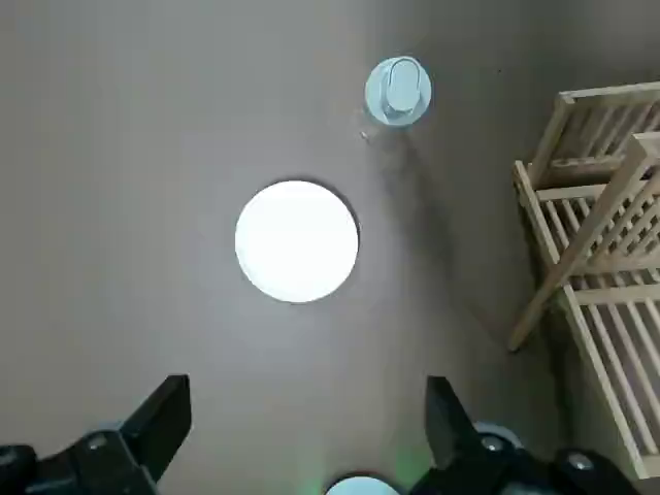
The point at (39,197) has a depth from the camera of 61.6 centimeters.
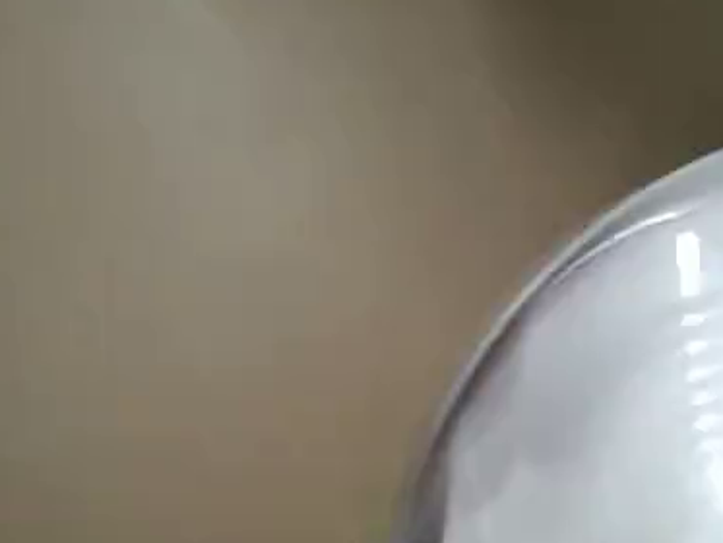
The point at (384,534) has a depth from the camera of 49.5 centimeters.
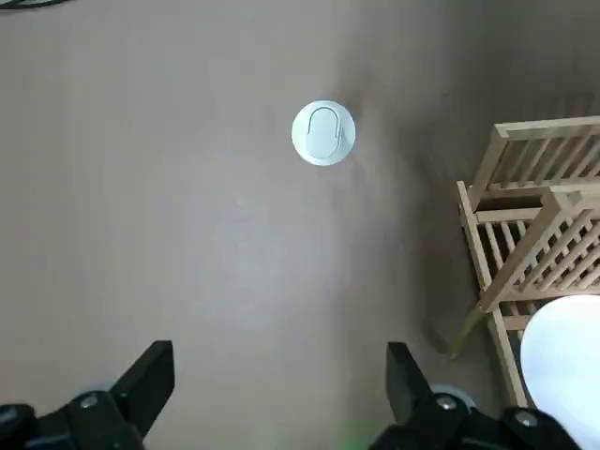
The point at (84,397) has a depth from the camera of 9.7 centimeters.
